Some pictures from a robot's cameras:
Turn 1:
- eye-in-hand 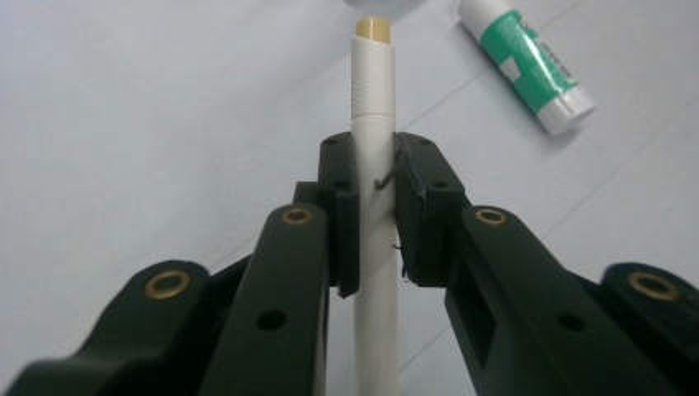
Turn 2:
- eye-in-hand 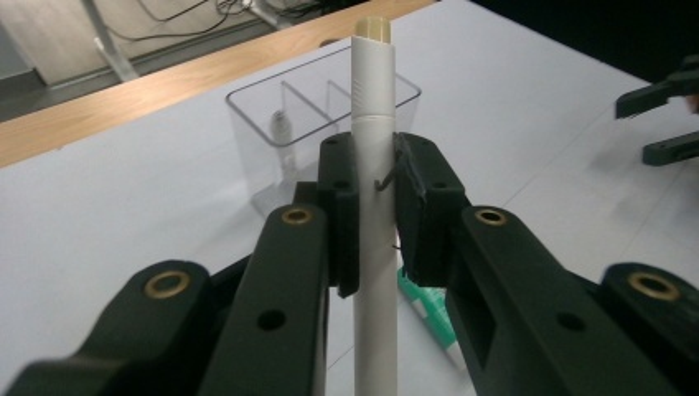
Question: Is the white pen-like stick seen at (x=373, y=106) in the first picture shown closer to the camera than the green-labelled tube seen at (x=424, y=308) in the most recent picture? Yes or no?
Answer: Yes.

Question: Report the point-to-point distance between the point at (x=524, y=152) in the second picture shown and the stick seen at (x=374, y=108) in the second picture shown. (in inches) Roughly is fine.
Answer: 12 inches.

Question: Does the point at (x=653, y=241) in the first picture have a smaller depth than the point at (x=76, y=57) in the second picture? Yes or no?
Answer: Yes.

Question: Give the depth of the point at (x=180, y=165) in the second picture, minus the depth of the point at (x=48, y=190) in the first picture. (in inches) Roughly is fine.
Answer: 5 inches.

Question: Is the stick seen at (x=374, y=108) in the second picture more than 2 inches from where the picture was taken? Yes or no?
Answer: Yes.

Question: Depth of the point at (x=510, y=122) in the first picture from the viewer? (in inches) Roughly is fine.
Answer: 8 inches.

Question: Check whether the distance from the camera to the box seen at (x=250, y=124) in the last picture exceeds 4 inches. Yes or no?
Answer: Yes.

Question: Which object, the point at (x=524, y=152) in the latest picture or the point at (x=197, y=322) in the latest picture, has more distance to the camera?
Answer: The point at (x=524, y=152) in the latest picture.

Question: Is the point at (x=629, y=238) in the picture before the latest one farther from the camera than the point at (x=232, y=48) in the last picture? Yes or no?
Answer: No.

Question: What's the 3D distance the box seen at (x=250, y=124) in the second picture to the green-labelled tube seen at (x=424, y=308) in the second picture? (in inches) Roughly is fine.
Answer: 6 inches.

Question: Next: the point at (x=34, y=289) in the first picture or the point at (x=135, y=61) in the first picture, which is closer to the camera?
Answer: The point at (x=34, y=289) in the first picture.

